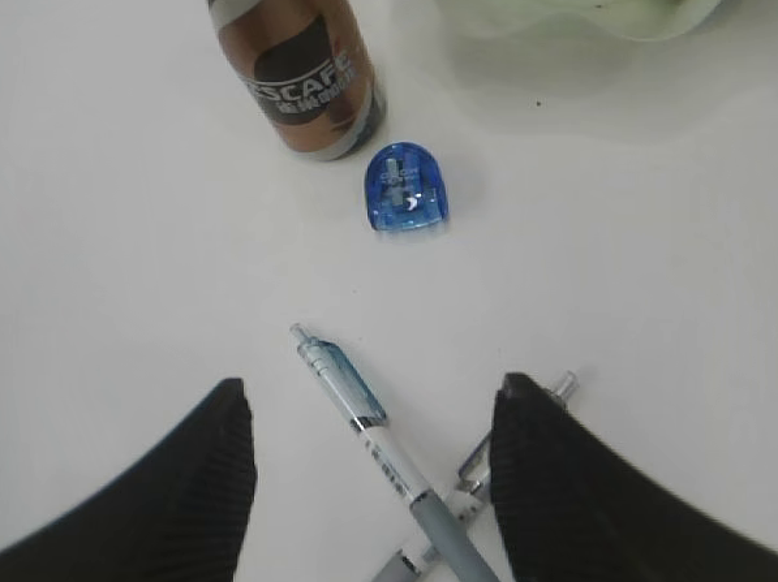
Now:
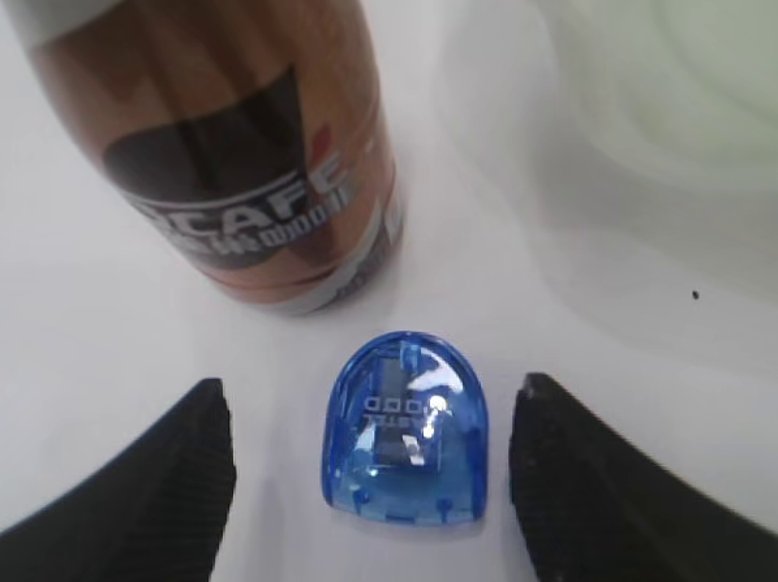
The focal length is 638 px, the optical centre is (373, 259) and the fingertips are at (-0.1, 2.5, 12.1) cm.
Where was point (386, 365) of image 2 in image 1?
[388, 161]
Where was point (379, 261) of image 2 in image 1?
[376, 121]
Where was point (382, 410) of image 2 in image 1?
[391, 182]
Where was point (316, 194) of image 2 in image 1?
[339, 71]
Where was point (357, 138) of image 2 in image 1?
[351, 44]
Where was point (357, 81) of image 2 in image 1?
[347, 16]
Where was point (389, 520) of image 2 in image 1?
[404, 230]
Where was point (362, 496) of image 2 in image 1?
[389, 221]
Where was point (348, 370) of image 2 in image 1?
[371, 168]
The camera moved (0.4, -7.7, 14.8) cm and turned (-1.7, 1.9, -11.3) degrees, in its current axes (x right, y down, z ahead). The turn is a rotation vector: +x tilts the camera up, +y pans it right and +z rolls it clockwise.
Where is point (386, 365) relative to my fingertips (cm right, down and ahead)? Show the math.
Same point in image 1: (388, 161)
Lens distortion: small
Without the rotation = (388, 161) rotated by (1.7, -1.9, 11.3) degrees = (388, 145)
Disparity in y = 145 − 365 = -220 px
Pixels from centre = 145 − 259 = -114 px
Depth = (focal length × move down − pixels from centre × move ahead) ÷ disparity = (638 × (-7.7) − (-114) × 14.8) ÷ (-220) = (-4912.6 − (-1687.2)) ÷ (-220) = -3225.4 ÷ (-220) = 14.7 cm
Right of the camera = (x − centre x) × depth ÷ focal length = (386 − 373) × 14.7 ÷ 638 = 0.3 cm
Down from the camera = (y − centre y) × depth ÷ focal length = (365 − 259) × 14.7 ÷ 638 = 2.4 cm
Offset = (right, down, depth) − fingertips = (0.3, 2.4, 14.7) − (-0.1, 2.5, 12.1) = (0.4, -0.1, 2.6) cm
If I closed now, would that point be between the fingertips? no
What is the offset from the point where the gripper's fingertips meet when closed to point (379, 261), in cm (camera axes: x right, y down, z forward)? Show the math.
Same point in image 1: (376, 121)
Lens distortion: small
Without the rotation = (376, 121) rotated by (1.7, -1.9, 11.3) degrees = (384, 102)
Disparity in y = 102 − 261 = -159 px
Pixels from centre = 102 − 259 = -157 px
Depth = (focal length × move down − pixels from centre × move ahead) ÷ disparity = (638 × (-7.7) − (-157) × 14.8) ÷ (-159) = (-4912.6 − (-2323.6)) ÷ (-159) = -2589 ÷ (-159) = 16.3 cm
Right of the camera = (x − centre x) × depth ÷ focal length = (379 − 373) × 16.3 ÷ 638 = 0.2 cm
Down from the camera = (y − centre y) × depth ÷ focal length = (261 − 259) × 16.3 ÷ 638 = 0.1 cm
Offset = (right, down, depth) − fingertips = (0.2, 0.1, 16.3) − (-0.1, 2.5, 12.1) = (0.3, -2.4, 4.2) cm
If I closed now, would that point be between the fingertips? no
